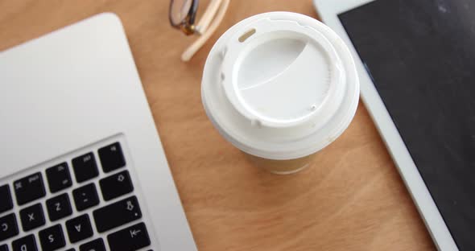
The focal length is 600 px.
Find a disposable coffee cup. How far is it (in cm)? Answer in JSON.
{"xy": [280, 89], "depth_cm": 32.8}
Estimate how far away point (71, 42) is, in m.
0.440
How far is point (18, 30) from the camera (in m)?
0.457
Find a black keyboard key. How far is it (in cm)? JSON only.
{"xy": [117, 214], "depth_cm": 38.9}
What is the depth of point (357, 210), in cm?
40.2
